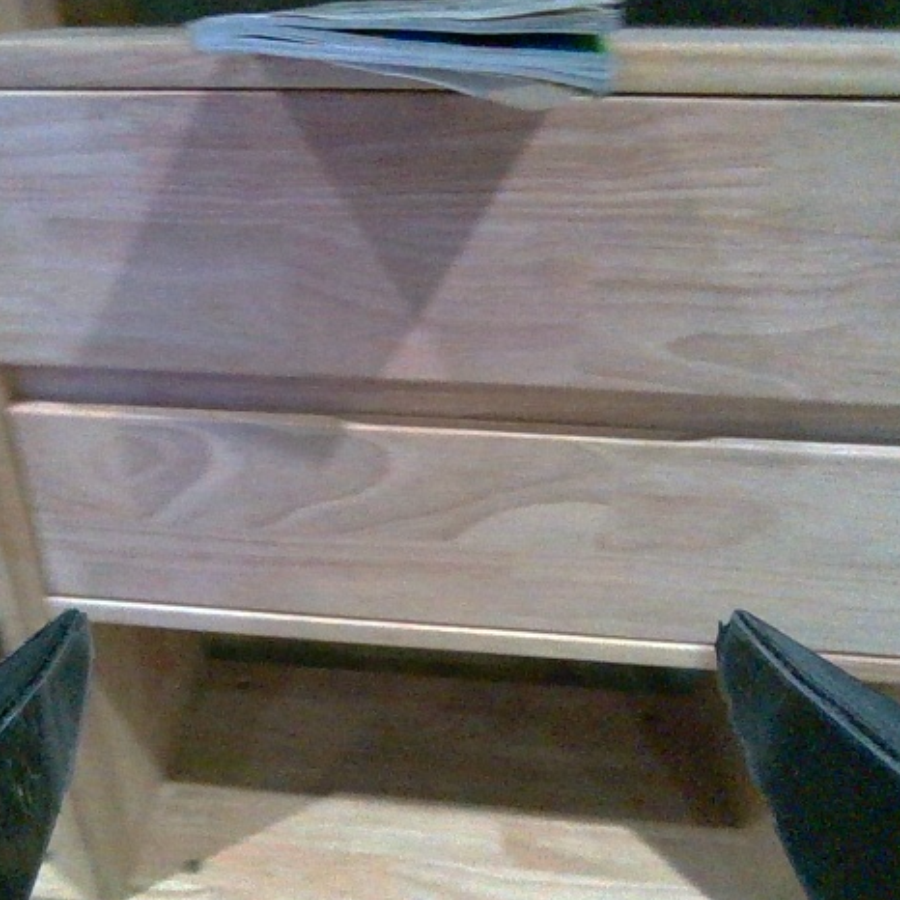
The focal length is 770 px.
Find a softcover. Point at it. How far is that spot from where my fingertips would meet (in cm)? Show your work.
Where the fingertips would meet: pixel (396, 639), depth ≈ 10.0 cm
Softcover: pixel (437, 43), depth ≈ 28.0 cm
Forward = object depth - fingertip depth = 28.0 - 10.0 = 18.0 cm
Right of the fingertips ≈ 2.9 cm
Down from the fingertips ≈ -17.8 cm
Total distance = √(forward² + right² + down²) = √(18.0² + 2.9² + (-17.8)²) = 25.5 cm
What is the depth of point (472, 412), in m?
0.408
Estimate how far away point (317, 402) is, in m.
0.415
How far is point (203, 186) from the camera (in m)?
0.351
